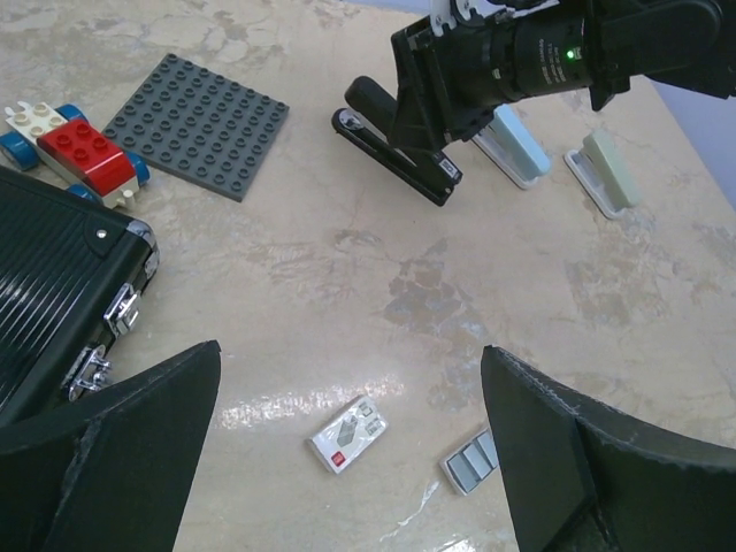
Estimate the distance between the camera and pixel (352, 202).
A. 44.2 cm
B. 22.1 cm
=> A. 44.2 cm
depth from camera for pixel (369, 511)
A. 50.9 cm
B. 32.5 cm
=> B. 32.5 cm
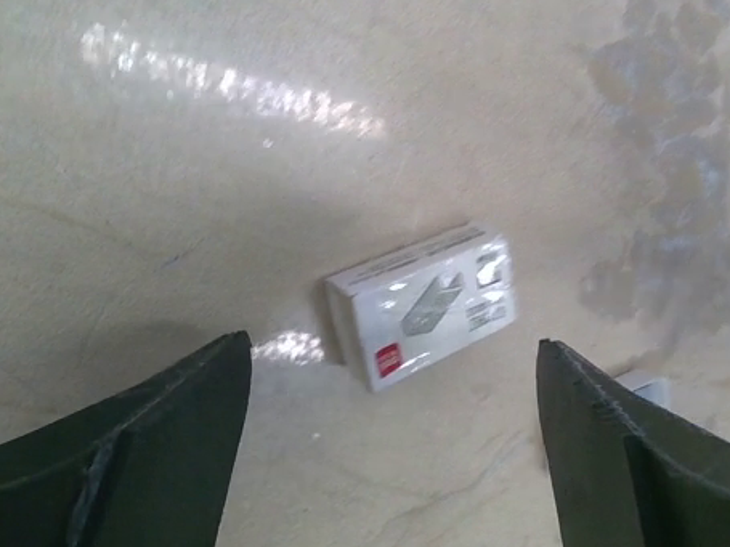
Estimate the distance between the camera and pixel (681, 90).
A. 24.2 cm
B. 14.5 cm
C. 40.5 cm
=> A. 24.2 cm
depth from camera for pixel (547, 154)
A. 21.5 cm
B. 10.9 cm
=> A. 21.5 cm
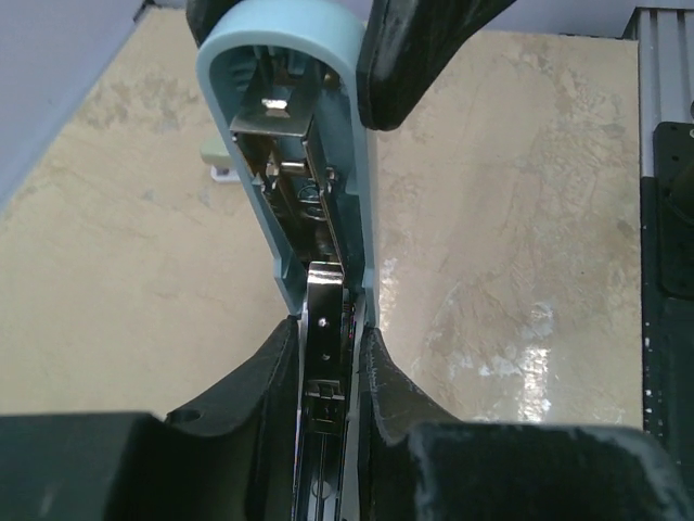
Estimate the distance between the camera and pixel (539, 117).
A. 176.2 cm
B. 91.8 cm
C. 47.8 cm
=> C. 47.8 cm
depth from camera for pixel (259, 24)
A. 6.6 cm
B. 4.2 cm
C. 16.1 cm
D. 10.3 cm
=> A. 6.6 cm
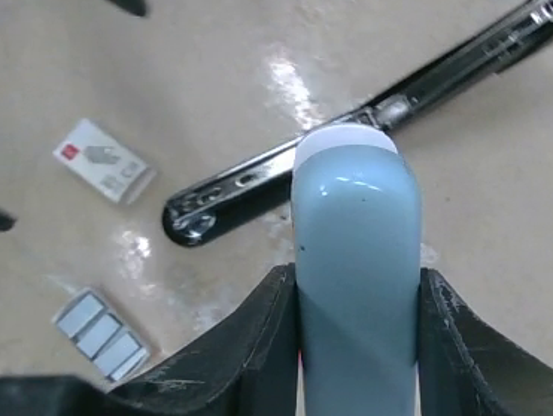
Estimate the distance between the camera and pixel (409, 202).
A. 8.0 cm
B. 12.0 cm
C. 17.9 cm
=> B. 12.0 cm
depth from camera for pixel (325, 76)
A. 27.5 cm
B. 39.7 cm
=> B. 39.7 cm
